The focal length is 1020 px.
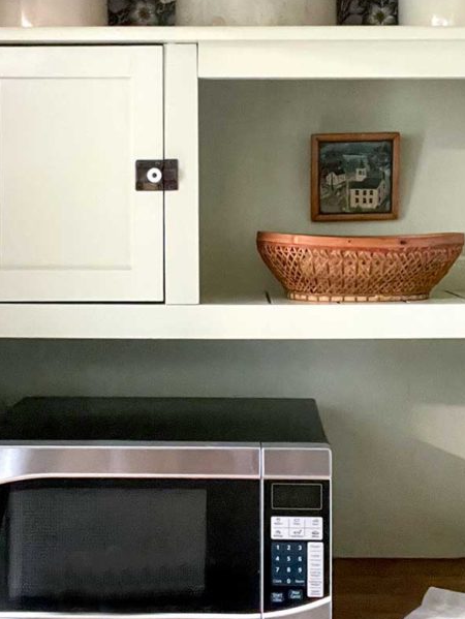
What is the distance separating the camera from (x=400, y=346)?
7.01 feet

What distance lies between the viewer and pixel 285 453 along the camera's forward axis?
5.45ft

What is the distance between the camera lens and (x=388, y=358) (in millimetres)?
2139

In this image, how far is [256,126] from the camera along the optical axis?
2.10m

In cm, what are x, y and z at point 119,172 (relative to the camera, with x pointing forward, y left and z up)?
(175, 20, 24)

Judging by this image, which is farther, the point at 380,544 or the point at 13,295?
the point at 380,544

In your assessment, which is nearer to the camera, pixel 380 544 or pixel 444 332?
pixel 444 332

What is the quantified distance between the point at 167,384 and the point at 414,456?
0.54 meters

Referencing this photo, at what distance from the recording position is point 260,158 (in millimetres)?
2105

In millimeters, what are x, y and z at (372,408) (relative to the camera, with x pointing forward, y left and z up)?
(2147, -292, -206)

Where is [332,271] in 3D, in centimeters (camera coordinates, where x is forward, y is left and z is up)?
(179, -18, 7)

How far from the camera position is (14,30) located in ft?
5.61

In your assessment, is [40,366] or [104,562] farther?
[40,366]

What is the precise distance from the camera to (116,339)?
6.66 feet

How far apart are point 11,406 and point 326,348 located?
26.1 inches

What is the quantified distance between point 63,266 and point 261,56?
0.50 meters

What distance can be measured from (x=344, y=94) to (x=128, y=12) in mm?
483

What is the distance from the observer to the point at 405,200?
6.92 ft

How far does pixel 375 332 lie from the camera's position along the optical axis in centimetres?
179

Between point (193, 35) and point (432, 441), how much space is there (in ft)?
3.26

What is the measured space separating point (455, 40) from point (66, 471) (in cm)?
98
